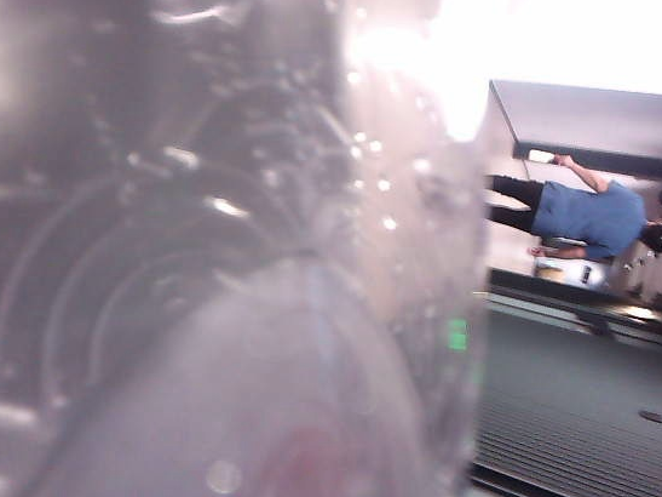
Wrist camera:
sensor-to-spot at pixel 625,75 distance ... 4.3 m
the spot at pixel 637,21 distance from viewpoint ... 4.2 m
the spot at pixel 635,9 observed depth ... 4.2 m
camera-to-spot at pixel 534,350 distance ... 3.4 m
